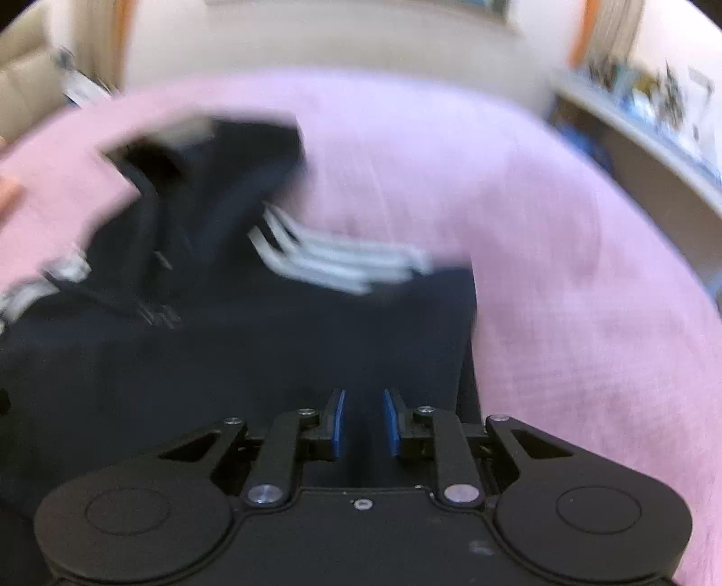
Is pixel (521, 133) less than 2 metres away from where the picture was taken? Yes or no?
yes
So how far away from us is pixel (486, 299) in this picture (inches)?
Around 10.7 inches.
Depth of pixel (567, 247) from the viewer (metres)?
The depth is 0.352 metres.
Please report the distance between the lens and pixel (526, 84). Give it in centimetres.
Roughly 142.9 centimetres from the viewpoint.
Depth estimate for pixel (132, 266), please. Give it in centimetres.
About 22.5 centimetres from the camera.
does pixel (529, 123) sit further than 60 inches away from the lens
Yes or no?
no
